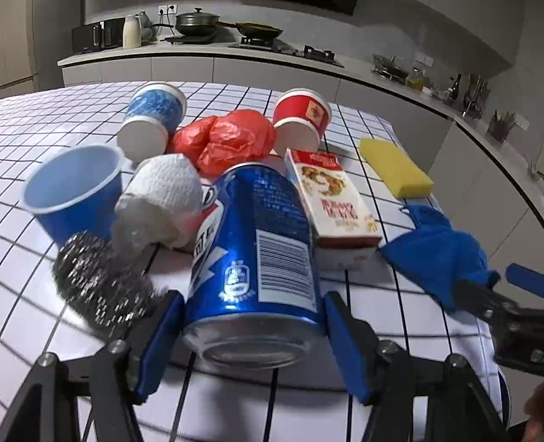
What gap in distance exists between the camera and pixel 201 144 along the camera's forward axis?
0.717ft

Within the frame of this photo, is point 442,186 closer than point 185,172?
No

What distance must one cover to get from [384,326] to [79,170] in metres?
0.25

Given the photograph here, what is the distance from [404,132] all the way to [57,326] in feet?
6.05

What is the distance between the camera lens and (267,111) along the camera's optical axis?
38.4 cm

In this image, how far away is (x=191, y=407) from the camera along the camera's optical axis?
9.9 cm

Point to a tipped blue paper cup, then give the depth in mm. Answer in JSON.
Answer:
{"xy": [152, 118], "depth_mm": 209}

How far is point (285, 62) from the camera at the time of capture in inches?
51.75

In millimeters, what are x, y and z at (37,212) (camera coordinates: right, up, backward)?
(-137, 6, -106)

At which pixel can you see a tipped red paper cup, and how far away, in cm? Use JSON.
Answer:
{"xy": [301, 120], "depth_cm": 24.5}

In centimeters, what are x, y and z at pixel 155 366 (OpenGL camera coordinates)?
(-3.7, -4.8, -6.9)

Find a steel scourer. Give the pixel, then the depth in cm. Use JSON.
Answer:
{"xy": [101, 284], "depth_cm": 9.8}

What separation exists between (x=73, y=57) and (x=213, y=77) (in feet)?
3.76

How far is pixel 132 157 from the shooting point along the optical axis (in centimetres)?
22.5

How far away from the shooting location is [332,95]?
1.40 metres

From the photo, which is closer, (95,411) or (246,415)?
(95,411)

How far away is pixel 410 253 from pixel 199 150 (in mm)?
204

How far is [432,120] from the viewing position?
1.39m

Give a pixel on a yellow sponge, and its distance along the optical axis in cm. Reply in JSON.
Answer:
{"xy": [396, 167], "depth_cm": 27.5}

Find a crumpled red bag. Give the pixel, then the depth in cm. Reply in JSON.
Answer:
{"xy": [229, 142], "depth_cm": 21.1}

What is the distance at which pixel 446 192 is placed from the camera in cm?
144.0

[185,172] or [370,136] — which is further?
[370,136]

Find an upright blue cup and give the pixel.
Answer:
(74,195)
